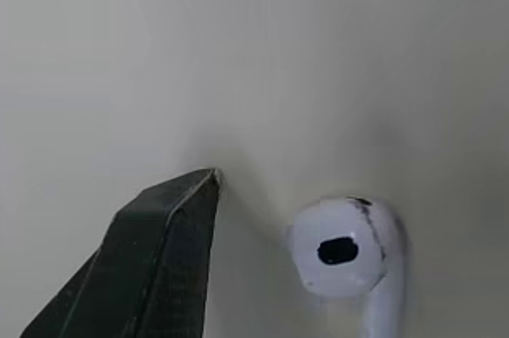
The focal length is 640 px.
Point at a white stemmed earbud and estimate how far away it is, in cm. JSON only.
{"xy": [347, 243], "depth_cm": 9.7}
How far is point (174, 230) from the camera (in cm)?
7.6
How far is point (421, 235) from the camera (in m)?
0.102
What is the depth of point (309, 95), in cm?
9.7
